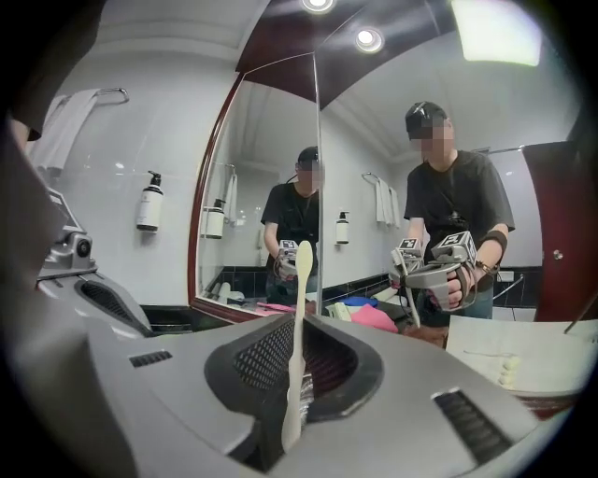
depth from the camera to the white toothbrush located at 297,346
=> 10.0 cm.
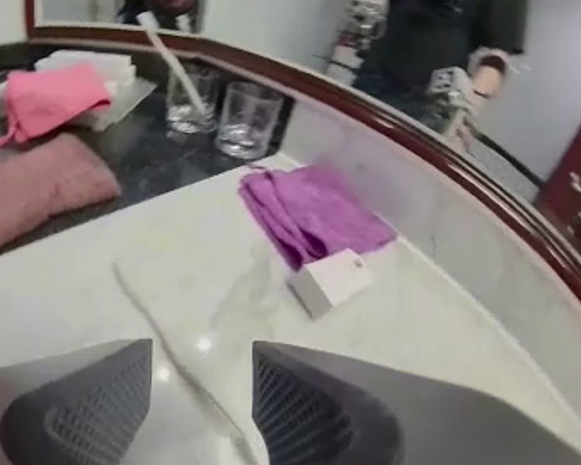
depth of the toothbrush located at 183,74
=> 31.6 cm.
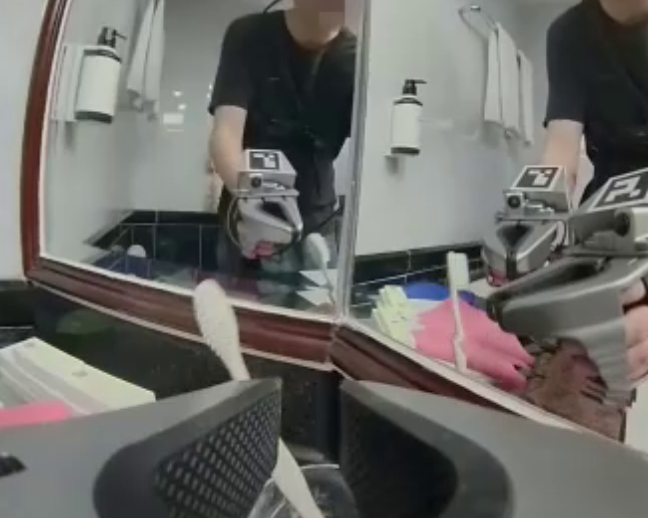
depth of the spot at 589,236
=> 23.3 cm.
